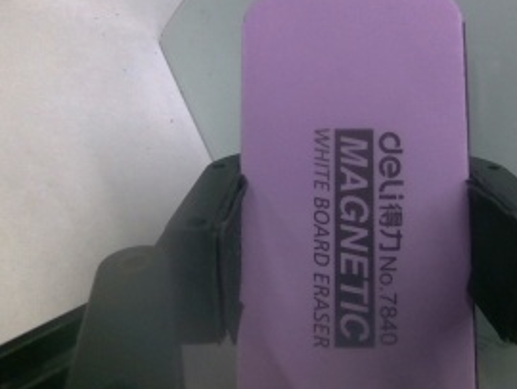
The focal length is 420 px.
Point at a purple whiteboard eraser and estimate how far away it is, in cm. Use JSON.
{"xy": [357, 322], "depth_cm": 8.2}
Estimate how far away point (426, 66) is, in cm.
8.2
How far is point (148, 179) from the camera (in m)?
0.153
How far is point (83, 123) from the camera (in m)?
0.156
